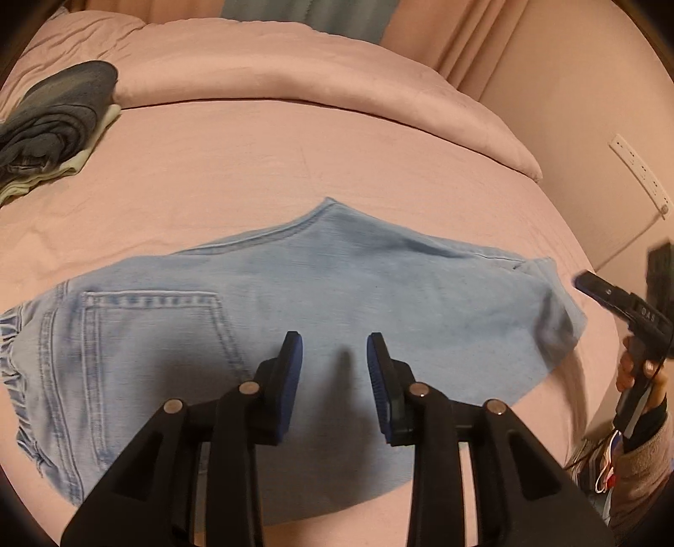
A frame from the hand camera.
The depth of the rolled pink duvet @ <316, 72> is 338 mm.
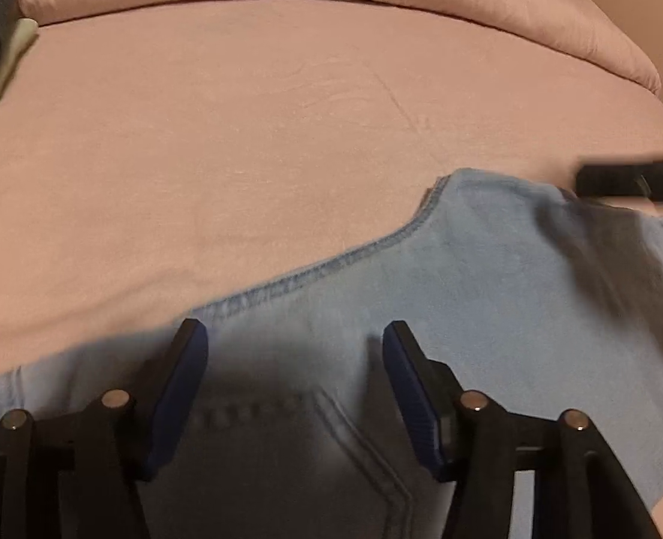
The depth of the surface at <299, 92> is 219 mm.
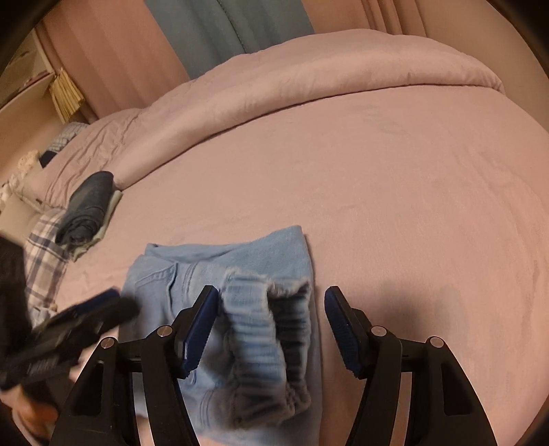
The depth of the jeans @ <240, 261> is 182 mm.
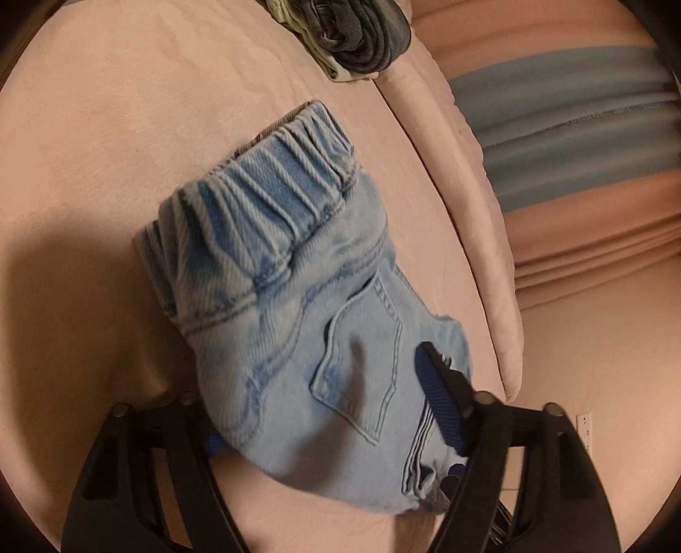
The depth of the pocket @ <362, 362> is 150 mm.
